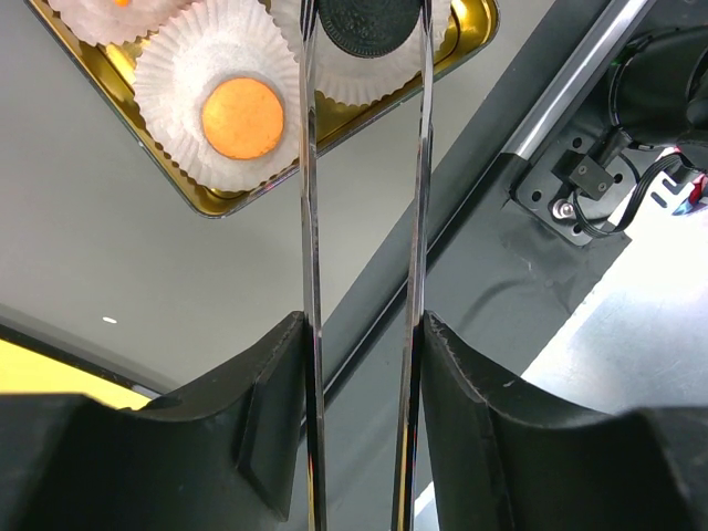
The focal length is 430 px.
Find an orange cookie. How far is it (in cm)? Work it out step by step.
Pixel: (242, 118)
Opposite edges: (242, 76), (242, 159)
Size in pixels = 159 − 76 = 83 px
Actual size ≈ 4.2 cm
Distance = focal length × actual size ÷ size in pixels = 430 × 4.2 ÷ 83 = 21.8 cm
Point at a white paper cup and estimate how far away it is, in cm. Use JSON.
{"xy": [354, 77], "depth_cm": 22.3}
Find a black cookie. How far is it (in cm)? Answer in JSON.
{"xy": [371, 25], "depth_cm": 13.7}
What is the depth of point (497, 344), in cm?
32.0
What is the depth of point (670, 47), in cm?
22.5
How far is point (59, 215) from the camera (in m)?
0.244
